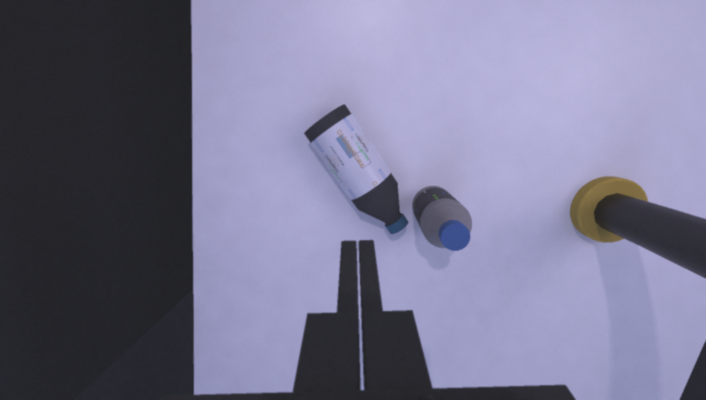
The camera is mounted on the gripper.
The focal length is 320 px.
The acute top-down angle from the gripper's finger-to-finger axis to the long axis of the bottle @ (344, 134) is 57°.
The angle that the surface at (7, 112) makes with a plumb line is 0°.
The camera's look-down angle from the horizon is 76°.
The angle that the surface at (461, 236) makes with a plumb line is 90°.
